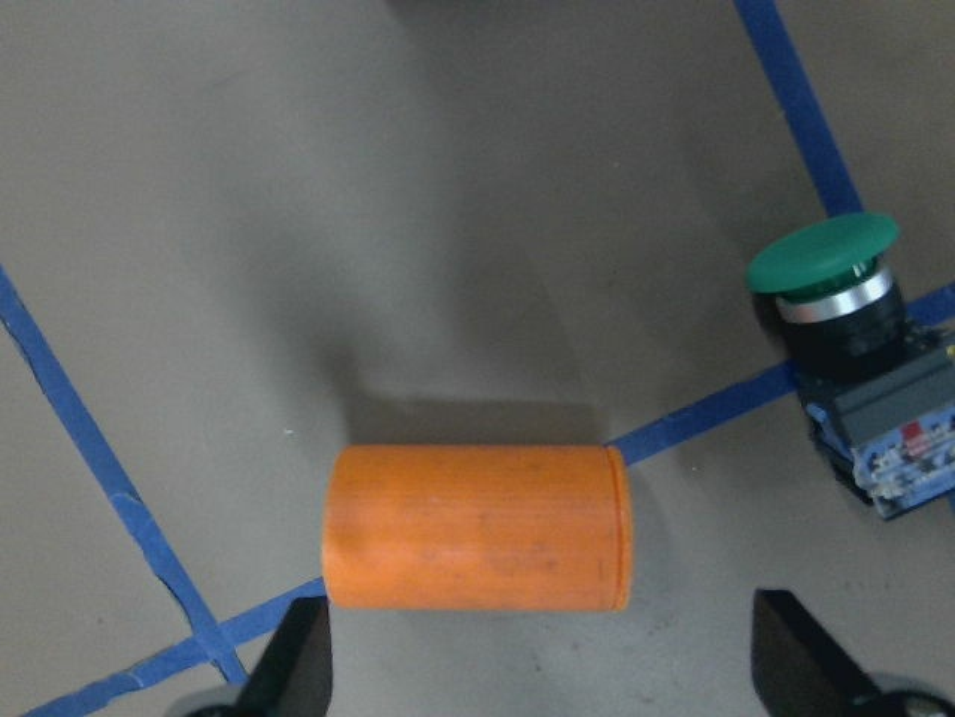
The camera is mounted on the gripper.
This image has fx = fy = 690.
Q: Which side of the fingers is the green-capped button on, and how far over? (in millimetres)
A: right 79 mm
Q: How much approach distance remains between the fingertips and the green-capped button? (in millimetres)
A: 26 mm
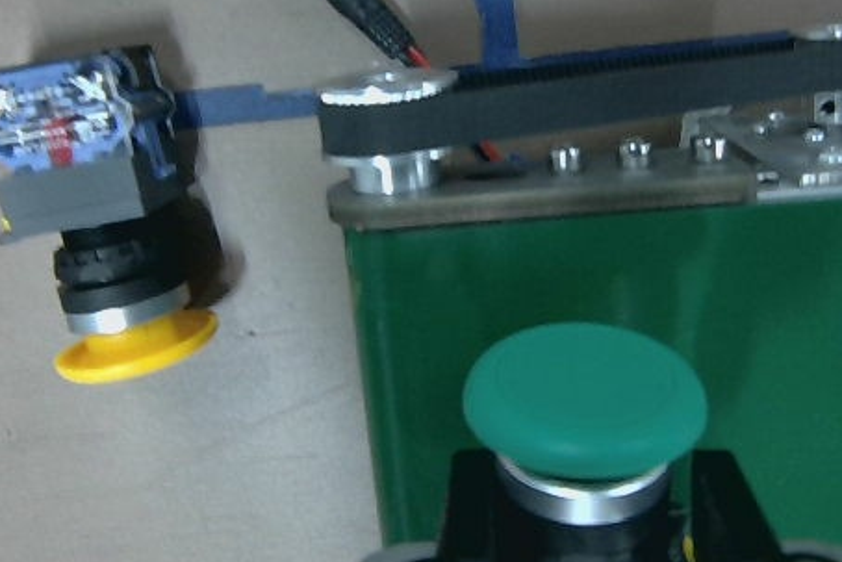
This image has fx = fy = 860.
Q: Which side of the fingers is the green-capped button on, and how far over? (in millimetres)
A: left 5 mm
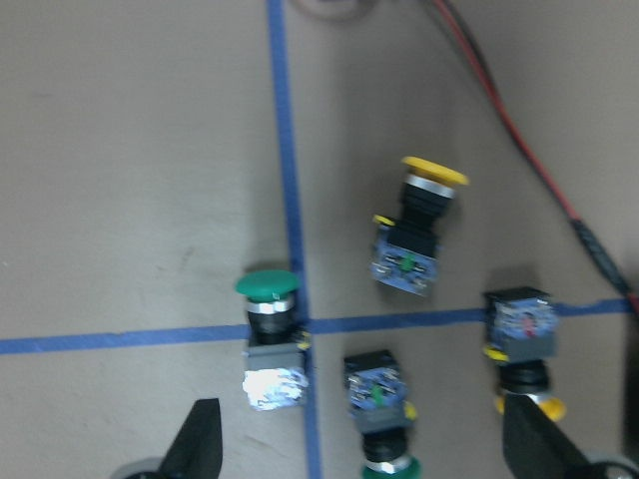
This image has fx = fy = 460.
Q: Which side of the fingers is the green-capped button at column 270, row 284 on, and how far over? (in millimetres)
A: left 44 mm
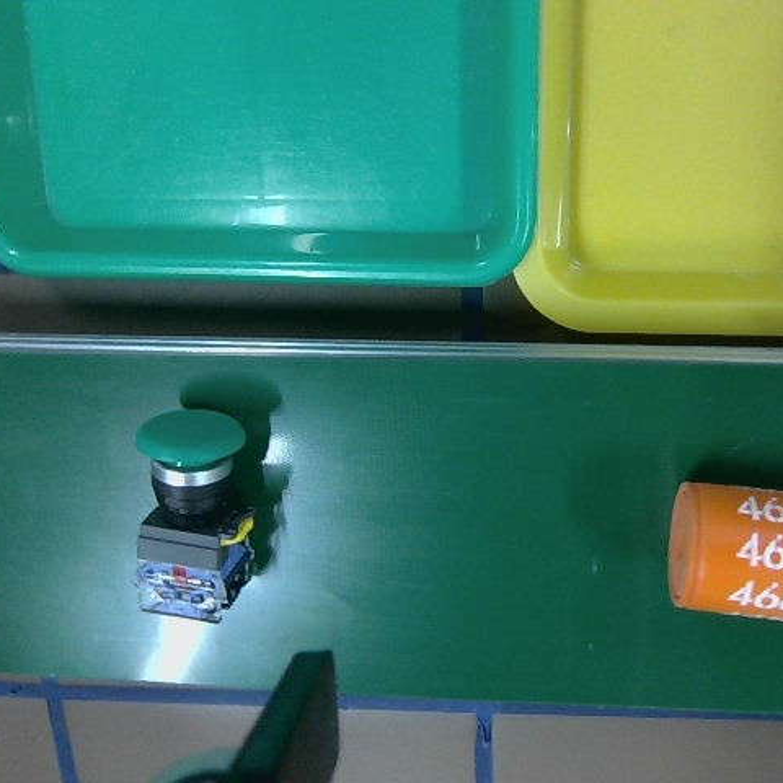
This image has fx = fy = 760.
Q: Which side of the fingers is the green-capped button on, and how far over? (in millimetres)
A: left 136 mm
